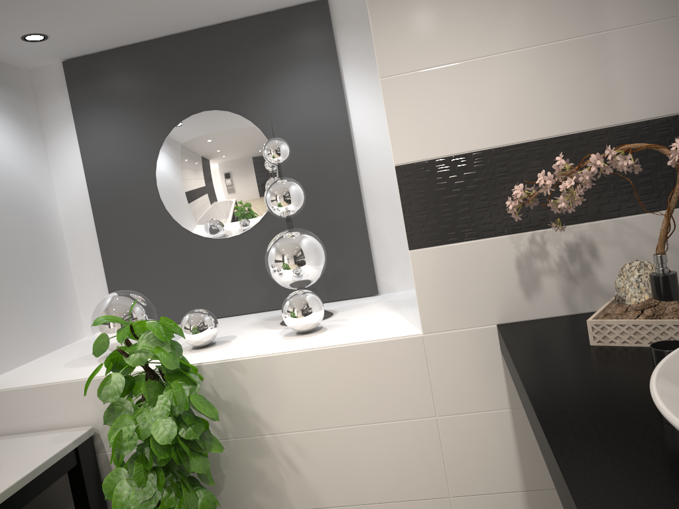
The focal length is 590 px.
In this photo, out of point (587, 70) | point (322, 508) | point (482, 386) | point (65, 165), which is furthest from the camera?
point (65, 165)

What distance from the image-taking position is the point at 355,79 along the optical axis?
8.94 ft

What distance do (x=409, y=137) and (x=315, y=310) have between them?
2.42 ft

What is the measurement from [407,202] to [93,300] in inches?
76.0

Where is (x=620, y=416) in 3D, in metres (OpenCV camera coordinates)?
(0.52, 0.34, 1.09)

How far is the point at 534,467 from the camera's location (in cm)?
191

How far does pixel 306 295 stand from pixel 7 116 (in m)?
1.73

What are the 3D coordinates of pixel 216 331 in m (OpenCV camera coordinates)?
(-0.48, 0.37, 2.30)

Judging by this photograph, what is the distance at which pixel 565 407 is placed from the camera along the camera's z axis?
1166mm

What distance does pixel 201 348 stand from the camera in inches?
90.6

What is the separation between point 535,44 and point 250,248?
63.5 inches

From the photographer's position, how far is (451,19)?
1.82 metres

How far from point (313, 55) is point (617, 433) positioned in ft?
7.06

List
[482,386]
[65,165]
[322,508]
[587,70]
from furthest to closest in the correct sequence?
[65,165]
[322,508]
[482,386]
[587,70]

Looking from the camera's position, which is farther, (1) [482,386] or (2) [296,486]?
(2) [296,486]

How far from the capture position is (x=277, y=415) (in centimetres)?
203

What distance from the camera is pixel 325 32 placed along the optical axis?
2700 millimetres

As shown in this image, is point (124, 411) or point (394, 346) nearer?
point (124, 411)

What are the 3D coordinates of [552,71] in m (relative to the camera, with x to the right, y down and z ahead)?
(0.65, -0.50, 1.79)

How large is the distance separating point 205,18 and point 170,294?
133cm

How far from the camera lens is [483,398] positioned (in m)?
1.92

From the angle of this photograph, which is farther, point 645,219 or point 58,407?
point 58,407

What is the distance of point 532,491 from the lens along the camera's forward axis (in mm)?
1918
